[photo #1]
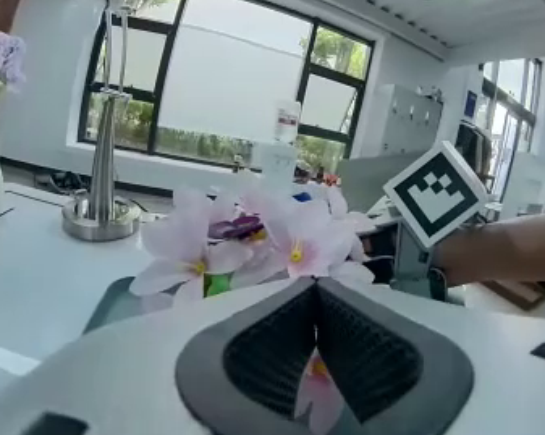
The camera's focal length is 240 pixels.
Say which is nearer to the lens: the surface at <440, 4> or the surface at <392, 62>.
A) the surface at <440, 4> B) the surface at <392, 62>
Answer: A)
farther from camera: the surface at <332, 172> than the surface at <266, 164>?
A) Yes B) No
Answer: A)
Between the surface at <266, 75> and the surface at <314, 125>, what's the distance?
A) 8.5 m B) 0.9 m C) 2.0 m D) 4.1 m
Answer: B)
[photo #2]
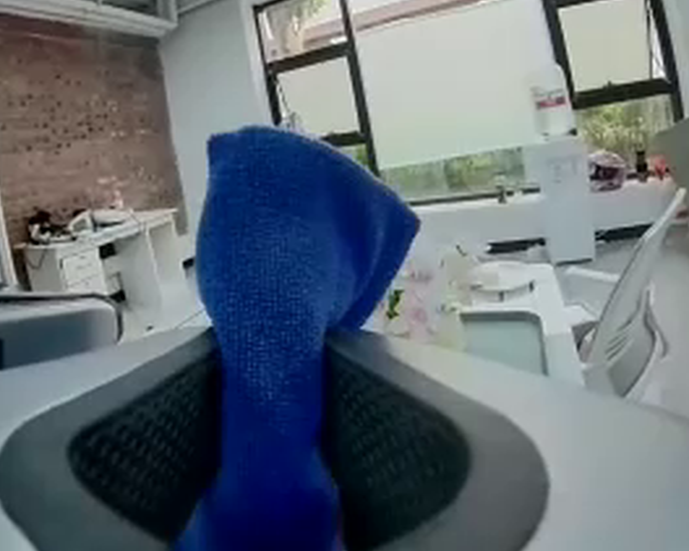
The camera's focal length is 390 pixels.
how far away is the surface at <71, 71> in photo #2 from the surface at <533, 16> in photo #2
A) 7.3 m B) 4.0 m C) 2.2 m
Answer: B)
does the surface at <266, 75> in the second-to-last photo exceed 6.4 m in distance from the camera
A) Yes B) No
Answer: B)
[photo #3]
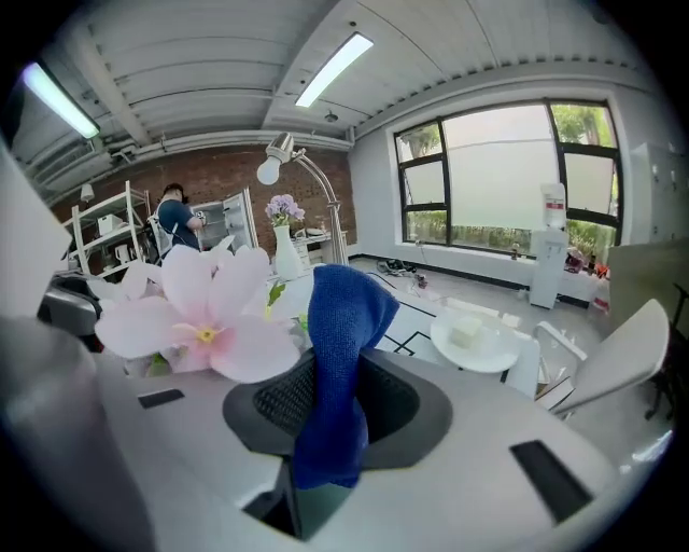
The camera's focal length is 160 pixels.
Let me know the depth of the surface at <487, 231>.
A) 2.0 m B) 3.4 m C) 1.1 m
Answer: A)
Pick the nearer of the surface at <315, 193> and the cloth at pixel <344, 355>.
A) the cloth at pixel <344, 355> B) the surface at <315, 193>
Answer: A)
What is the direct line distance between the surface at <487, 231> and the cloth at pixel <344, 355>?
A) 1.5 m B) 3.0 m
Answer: B)
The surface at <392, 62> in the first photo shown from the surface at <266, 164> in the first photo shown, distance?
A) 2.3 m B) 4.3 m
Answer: A)
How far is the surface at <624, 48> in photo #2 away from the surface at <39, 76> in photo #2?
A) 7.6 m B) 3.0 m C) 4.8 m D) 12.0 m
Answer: C)
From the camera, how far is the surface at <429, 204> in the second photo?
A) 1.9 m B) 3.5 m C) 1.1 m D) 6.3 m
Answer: B)
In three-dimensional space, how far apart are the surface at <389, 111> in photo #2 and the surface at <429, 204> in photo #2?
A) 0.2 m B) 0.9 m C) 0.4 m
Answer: B)
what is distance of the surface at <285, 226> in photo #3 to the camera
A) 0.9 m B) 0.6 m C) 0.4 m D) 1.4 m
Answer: B)
